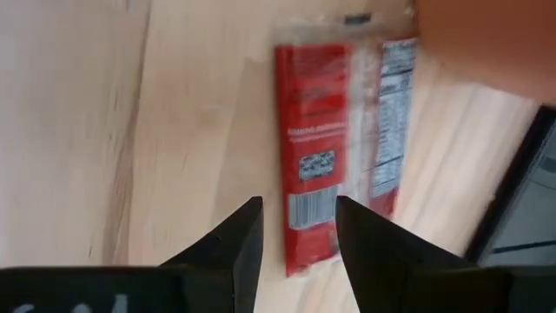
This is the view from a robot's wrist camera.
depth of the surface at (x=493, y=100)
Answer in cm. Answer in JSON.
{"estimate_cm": 25.8}
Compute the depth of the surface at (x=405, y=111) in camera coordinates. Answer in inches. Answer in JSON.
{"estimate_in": 8.1}
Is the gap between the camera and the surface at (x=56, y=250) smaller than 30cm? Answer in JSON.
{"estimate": true}
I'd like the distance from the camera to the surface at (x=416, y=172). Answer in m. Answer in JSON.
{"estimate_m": 0.243}
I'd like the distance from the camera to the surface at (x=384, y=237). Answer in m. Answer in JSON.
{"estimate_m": 0.072}
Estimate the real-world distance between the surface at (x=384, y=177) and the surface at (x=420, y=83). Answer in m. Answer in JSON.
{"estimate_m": 0.075}
